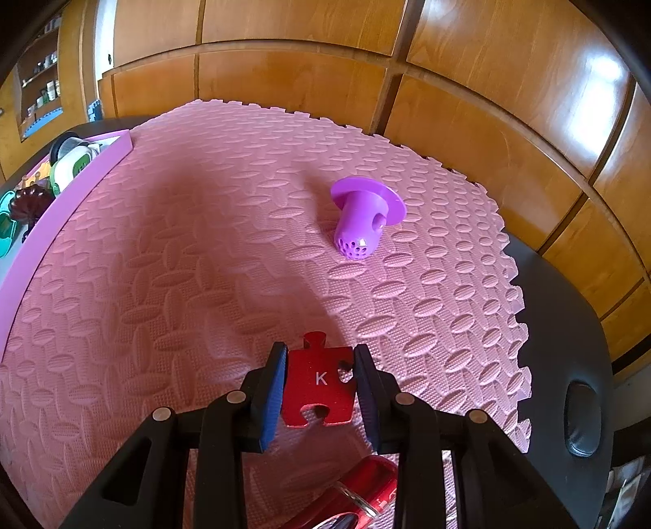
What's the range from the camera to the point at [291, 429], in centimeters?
The estimated depth of the point at [291, 429] from the camera is 11 cm.
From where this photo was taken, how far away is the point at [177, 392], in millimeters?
The estimated depth of the point at [177, 392] from the camera is 103 mm.
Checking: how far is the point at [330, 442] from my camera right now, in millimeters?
Relative to the camera, the point at [330, 442] sits at a depth of 105 mm.
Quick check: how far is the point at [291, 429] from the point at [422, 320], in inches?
The distance separating the point at [291, 429] and the point at [422, 320] is roughly 4 in.
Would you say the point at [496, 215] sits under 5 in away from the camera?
No
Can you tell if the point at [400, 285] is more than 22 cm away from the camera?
No
